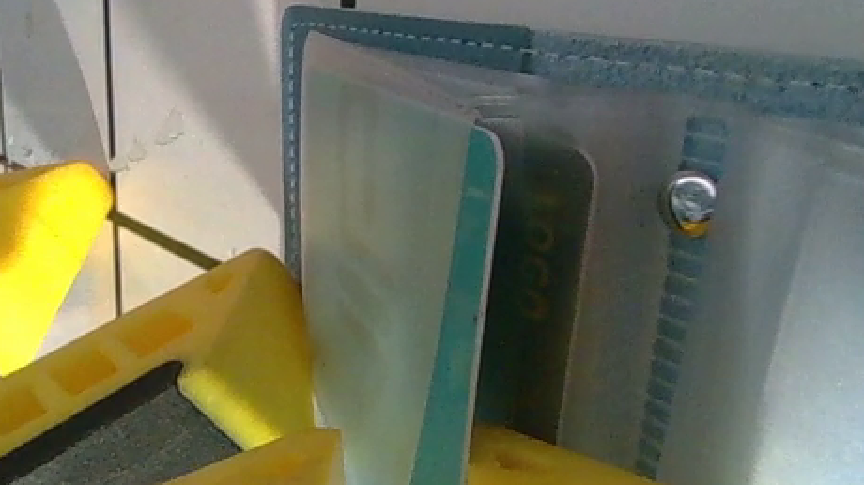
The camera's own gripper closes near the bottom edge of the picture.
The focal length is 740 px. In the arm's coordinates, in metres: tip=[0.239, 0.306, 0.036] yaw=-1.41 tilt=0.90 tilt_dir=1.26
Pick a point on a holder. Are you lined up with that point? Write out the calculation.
Holder: at (754, 70)
Spot straight below the gripper: (396, 462)
Offset right in the picture ≈ 0.034 m
Offset up in the picture ≈ 0.047 m
Picture right, in the arm's axes = (cos(yaw), sin(yaw)) = (cos(-1.41), sin(-1.41)) = (0.160, -0.987)
Picture up, in the arm's axes = (-sin(yaw), cos(yaw)) = (0.987, 0.160)
Move = offset right × picture right + offset up × picture up = 0.034 × (0.160, -0.987) + 0.047 × (0.987, 0.160) = (0.052, -0.026) m
Target = tip + move = (0.239, 0.306) + (0.052, -0.026) = (0.291, 0.280) m
Distance to move = √(0.052² + (-0.026)²) = 0.058 m
Lined up (within 0.02 m)? 0.058 ≥ 0.02, so no
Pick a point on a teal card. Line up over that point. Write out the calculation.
Teal card: at (457, 296)
Spot straight below the gripper: (396, 462)
Offset right in the picture ≈ 0.012 m
Offset up in the picture ≈ 0.023 m
Picture right, in the arm's axes = (cos(yaw), sin(yaw)) = (cos(-1.41), sin(-1.41)) = (0.160, -0.987)
Picture up, in the arm's axes = (-sin(yaw), cos(yaw)) = (0.987, 0.160)
Move = offset right × picture right + offset up × picture up = 0.012 × (0.160, -0.987) + 0.023 × (0.987, 0.160) = (0.025, -0.008) m
Target = tip + move = (0.239, 0.306) + (0.025, -0.008) = (0.264, 0.298) m
Distance to move = √(0.025² + (-0.008)²) = 0.026 m
Already lined up (within 0.02 m)? 0.026 ≥ 0.02, so no
